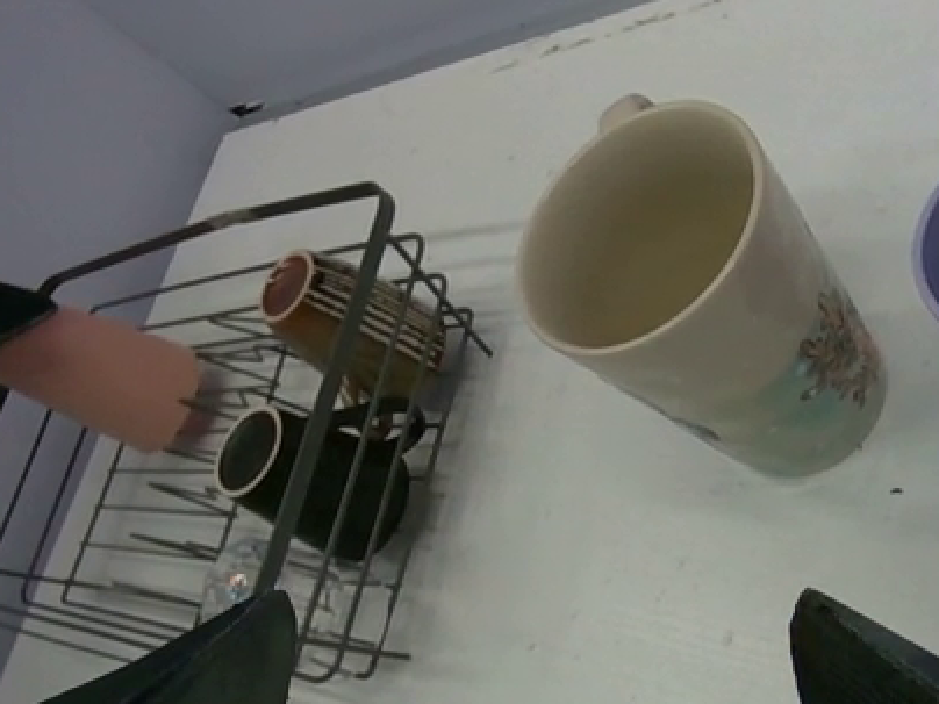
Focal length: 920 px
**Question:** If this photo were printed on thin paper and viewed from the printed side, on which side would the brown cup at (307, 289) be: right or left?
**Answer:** left

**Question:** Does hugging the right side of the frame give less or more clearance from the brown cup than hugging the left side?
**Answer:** more

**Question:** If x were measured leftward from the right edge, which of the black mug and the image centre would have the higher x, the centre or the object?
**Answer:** the object

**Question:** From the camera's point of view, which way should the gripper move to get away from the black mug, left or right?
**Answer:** right

